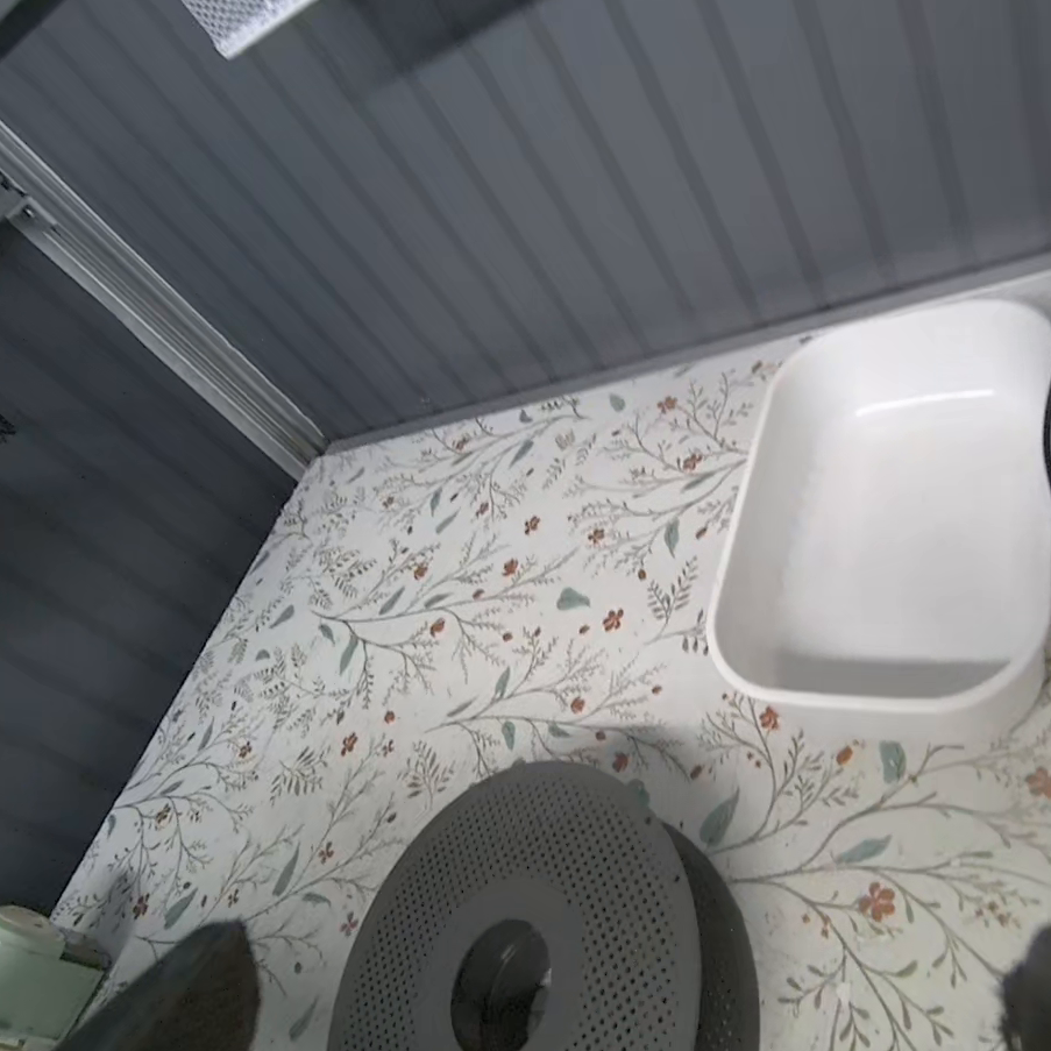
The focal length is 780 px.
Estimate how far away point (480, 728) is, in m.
0.546
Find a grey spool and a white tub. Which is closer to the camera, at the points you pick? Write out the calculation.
Grey spool: pixel (531, 881), depth: about 37.6 cm
White tub: pixel (880, 615), depth: about 43.8 cm
Compare the depths: 37.6 < 43.8
Closer to the camera: grey spool
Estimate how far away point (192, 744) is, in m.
0.709
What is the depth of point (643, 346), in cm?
73.5
